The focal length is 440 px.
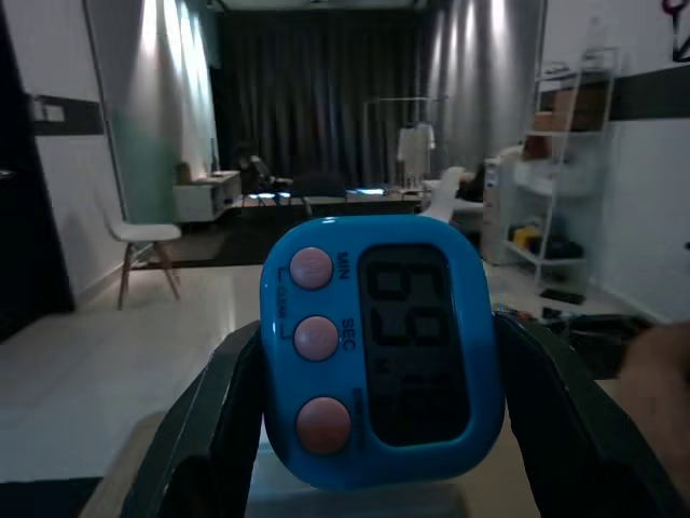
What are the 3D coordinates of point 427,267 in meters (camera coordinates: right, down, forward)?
(0.019, 0.003, 0.099)

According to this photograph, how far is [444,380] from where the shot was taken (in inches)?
3.61

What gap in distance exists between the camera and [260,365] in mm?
92

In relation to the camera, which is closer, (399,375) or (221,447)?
(221,447)

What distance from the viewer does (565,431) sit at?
7.1cm

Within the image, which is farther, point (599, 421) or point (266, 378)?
point (266, 378)

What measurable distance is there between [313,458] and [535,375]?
4.6 cm

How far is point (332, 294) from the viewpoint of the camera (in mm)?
94

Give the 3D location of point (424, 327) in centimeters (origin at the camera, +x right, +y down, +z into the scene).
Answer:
(1.7, 1.6, 9.4)

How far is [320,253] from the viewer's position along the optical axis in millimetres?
97

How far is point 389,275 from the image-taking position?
3.83 inches

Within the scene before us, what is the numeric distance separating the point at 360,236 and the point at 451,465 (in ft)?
0.17

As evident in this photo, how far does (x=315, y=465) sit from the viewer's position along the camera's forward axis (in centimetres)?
8.7

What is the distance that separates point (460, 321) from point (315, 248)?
36mm

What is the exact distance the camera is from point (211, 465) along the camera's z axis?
6.4cm

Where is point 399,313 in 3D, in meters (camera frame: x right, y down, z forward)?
(0.012, 0.013, 0.095)

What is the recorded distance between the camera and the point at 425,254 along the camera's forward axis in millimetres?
100

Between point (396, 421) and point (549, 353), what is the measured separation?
33mm

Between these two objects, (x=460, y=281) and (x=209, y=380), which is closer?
(x=209, y=380)

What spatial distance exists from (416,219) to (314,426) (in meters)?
0.05
